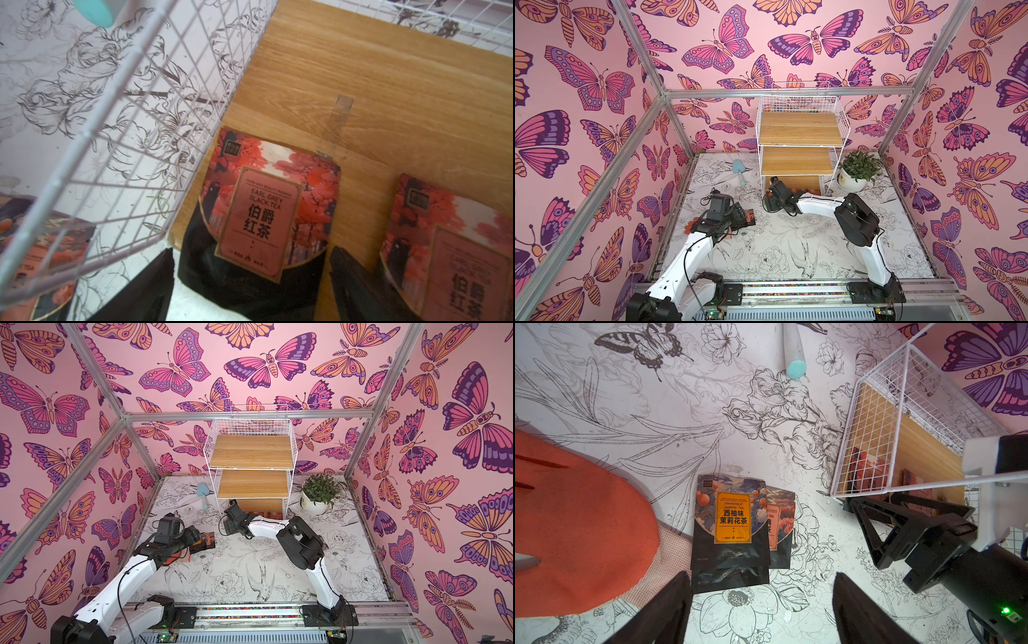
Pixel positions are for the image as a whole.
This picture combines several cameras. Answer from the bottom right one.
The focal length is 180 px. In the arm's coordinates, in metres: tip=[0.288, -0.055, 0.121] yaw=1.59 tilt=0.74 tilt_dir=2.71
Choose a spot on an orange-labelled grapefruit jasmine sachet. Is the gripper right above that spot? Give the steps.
Orange-labelled grapefruit jasmine sachet: pixel (733, 518)
Spot straight below the gripper: (730, 551)
Error right in the image ≈ 0.004 m
Error up in the image ≈ 0.031 m
Image right, in the arm's axes = (cos(yaw), sin(yaw)) = (cos(1.59), sin(1.59)) = (-0.019, 1.000)
Image up, in the arm's axes = (-sin(yaw), cos(yaw)) = (-1.000, -0.019)
Move = error right × image right + error up × image up = 0.004 × (-0.019, 1.000) + 0.031 × (-1.000, -0.019) = (-0.031, 0.003) m
Target = tip + move = (0.288, -0.055) + (-0.031, 0.003) = (0.257, -0.052) m
Length of the move = √((-0.031)² + 0.003²) = 0.031 m
Lined up (within 0.02 m)? 0.031 ≥ 0.02, so no
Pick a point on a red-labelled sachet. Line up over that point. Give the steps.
Red-labelled sachet: pixel (781, 528)
Spot straight below the gripper: (730, 551)
Error right in the image ≈ 0.066 m
Error up in the image ≈ 0.018 m
Image right, in the arm's axes = (cos(yaw), sin(yaw)) = (cos(1.59), sin(1.59)) = (-0.019, 1.000)
Image up, in the arm's axes = (-sin(yaw), cos(yaw)) = (-1.000, -0.019)
Move = error right × image right + error up × image up = 0.066 × (-0.019, 1.000) + 0.018 × (-1.000, -0.019) = (-0.019, 0.066) m
Target = tip + move = (0.288, -0.055) + (-0.019, 0.066) = (0.269, 0.011) m
Length of the move = √((-0.019)² + 0.066²) = 0.069 m
Lined up already (within 0.02 m)? 0.069 ≥ 0.02, so no
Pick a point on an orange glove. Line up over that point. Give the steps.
Orange glove: pixel (578, 531)
Spot straight below the gripper: (730, 551)
Error right in the image ≈ -0.124 m
Error up in the image ≈ 0.021 m
Image right, in the arm's axes = (cos(yaw), sin(yaw)) = (cos(1.59), sin(1.59)) = (-0.019, 1.000)
Image up, in the arm's axes = (-sin(yaw), cos(yaw)) = (-1.000, -0.019)
Move = error right × image right + error up × image up = -0.124 × (-0.019, 1.000) + 0.021 × (-1.000, -0.019) = (-0.019, -0.124) m
Target = tip + move = (0.288, -0.055) + (-0.019, -0.124) = (0.269, -0.179) m
Length of the move = √((-0.019)² + (-0.124)²) = 0.125 m
Lined up already (within 0.02 m)? 0.125 ≥ 0.02, so no
